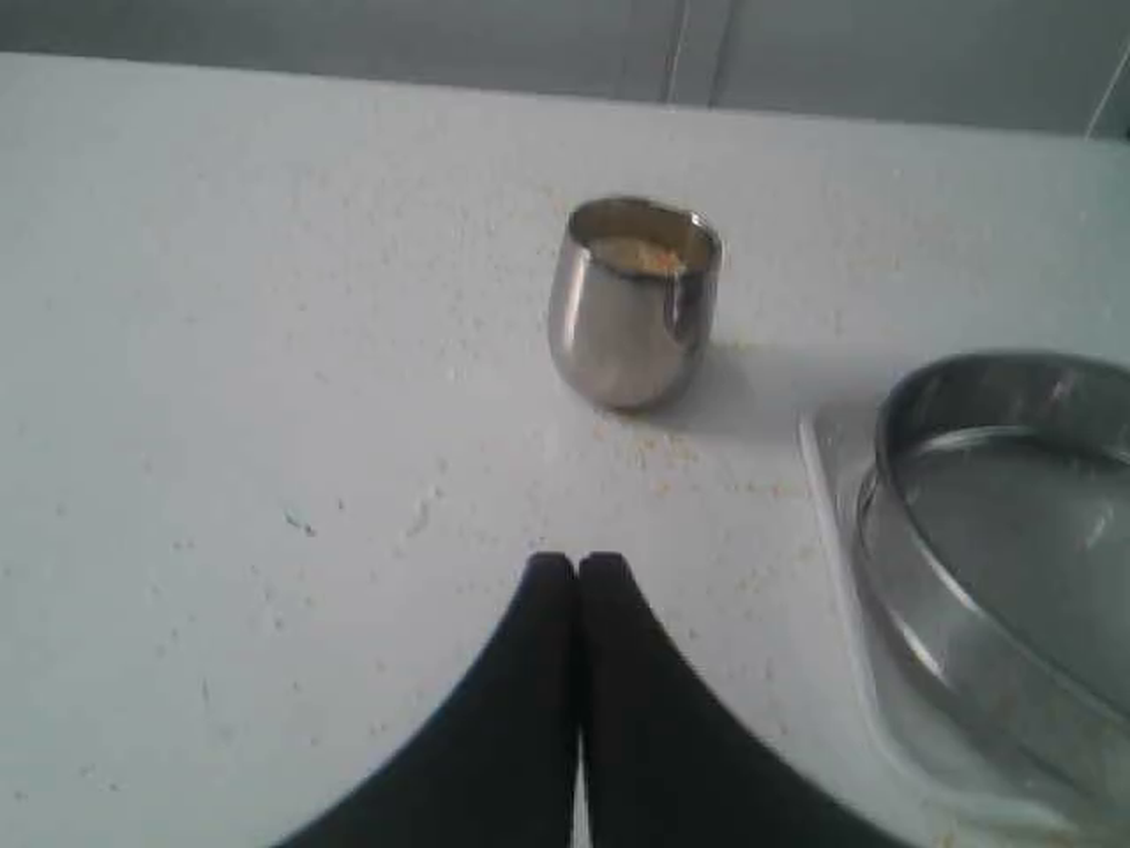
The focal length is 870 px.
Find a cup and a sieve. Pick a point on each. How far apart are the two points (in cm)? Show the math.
Cup: at (634, 304), depth: about 35.2 cm
Sieve: at (1007, 529), depth: about 34.6 cm
Difference in the image plane: about 17.1 cm
Depth difference = 35.2 - 34.6 = 0.6 cm
Total distance = sqrt(difference in the image plane^2 + depth difference^2) = sqrt(17.1^2 + 0.6^2) = 17.1 cm
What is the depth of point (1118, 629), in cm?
31.3
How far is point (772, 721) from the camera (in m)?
0.277
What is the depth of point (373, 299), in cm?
44.0
